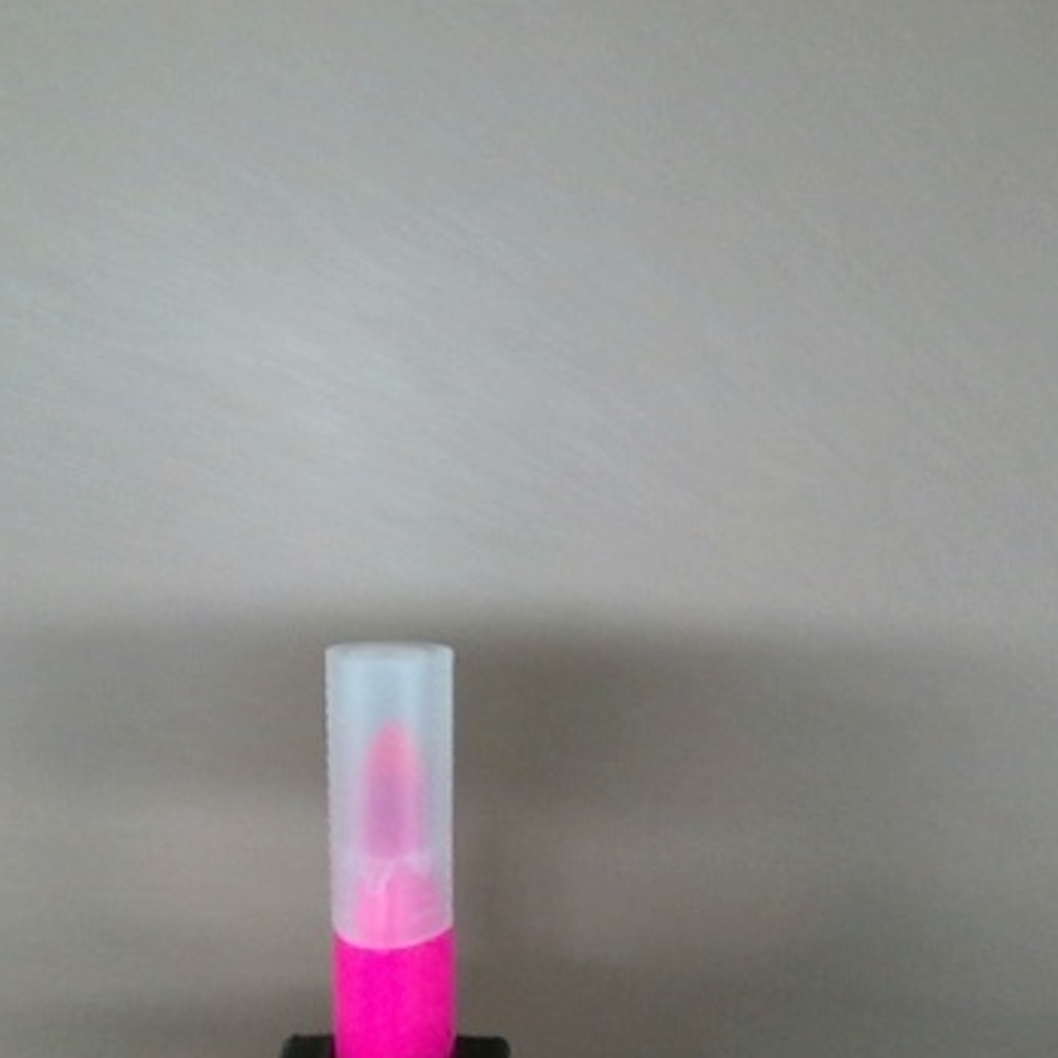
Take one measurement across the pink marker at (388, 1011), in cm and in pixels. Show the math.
Actual size ≈ 1.5 cm
Edges: (336, 1012), (455, 1011)
Apparent size = √((455 - 336)² + (1012 - 1011)²) = 119 px
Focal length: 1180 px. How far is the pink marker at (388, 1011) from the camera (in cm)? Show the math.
Distance = focal length · actual size / apparent size = 1180 · 1.5 / 119 = 14.9 cm
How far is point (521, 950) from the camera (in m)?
0.21
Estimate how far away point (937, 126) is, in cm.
19.9
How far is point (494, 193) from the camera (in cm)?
20.0
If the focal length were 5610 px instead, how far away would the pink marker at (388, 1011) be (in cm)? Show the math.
Distance = focal length · actual size / apparent size = 5610 · 1.5 / 119 = 70.7 cm
